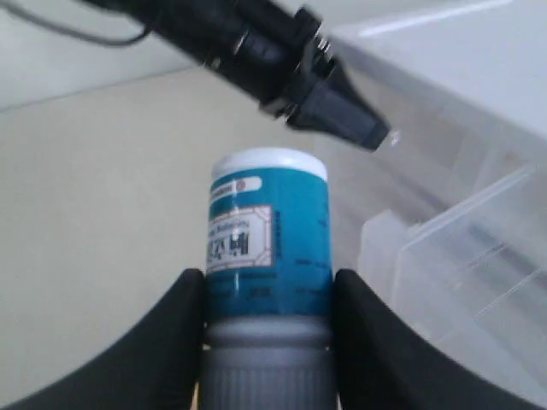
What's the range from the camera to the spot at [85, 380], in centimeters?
roughly 6.5cm
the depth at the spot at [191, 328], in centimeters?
roughly 9.3cm
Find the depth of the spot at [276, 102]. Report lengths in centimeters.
roughly 29.7cm
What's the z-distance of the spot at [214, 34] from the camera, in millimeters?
roughly 279mm
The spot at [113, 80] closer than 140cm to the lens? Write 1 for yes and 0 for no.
1
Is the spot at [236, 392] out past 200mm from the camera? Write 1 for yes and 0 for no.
0
